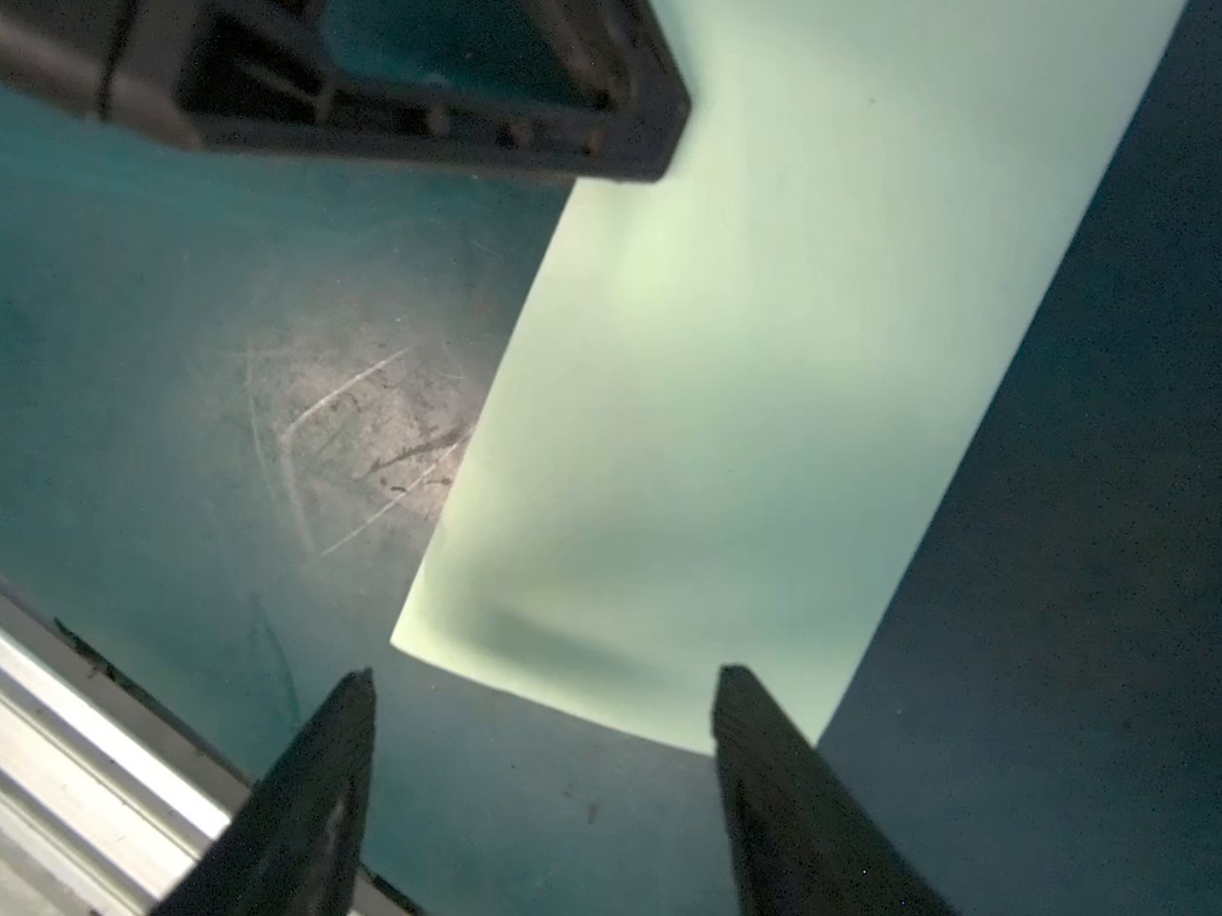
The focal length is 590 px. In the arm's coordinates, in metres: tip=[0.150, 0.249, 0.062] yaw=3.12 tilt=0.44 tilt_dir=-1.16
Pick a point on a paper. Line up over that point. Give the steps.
Paper: pixel (778, 316)
Spot straight below the gripper: (563, 571)
Error right in the image ≈ 0.049 m
Error up in the image ≈ 0.060 m
Image right, in the arm's axes = (cos(yaw), sin(yaw)) = (cos(3.12), sin(3.12)) = (-1.000, 0.022)
Image up, in the arm's axes = (-sin(yaw), cos(yaw)) = (-0.022, -1.000)
Move = error right * image right + error up * image up = 0.049 * (-1.000, 0.022) + 0.060 * (-0.022, -1.000) = (-0.050, -0.059) m
Target = tip + move = (0.150, 0.249) + (-0.050, -0.059) = (0.100, 0.190) m
Distance to move = sqrt((-0.050)^2 + (-0.059)^2) = 0.077 m
Lined up before moving (within 0.02 m)? 0.077 >= 0.02, so no
